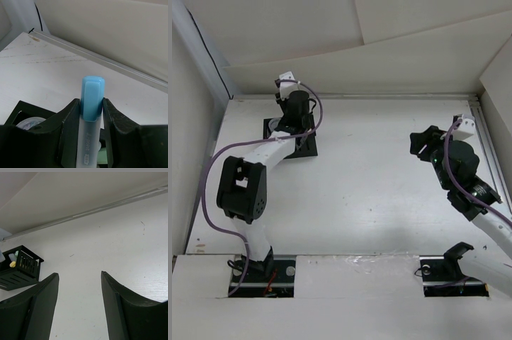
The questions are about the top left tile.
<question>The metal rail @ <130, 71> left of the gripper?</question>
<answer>No.</answer>
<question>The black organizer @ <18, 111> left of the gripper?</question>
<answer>Yes.</answer>
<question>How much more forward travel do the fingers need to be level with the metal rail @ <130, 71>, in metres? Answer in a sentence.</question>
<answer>The remaining forward travel before the fingers are even with the metal rail @ <130, 71> is 0.230 metres.</answer>
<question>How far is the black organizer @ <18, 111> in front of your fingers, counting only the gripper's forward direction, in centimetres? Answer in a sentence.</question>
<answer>Along where the gripper points, the separation between its tips and the black organizer @ <18, 111> is 1.8 centimetres.</answer>
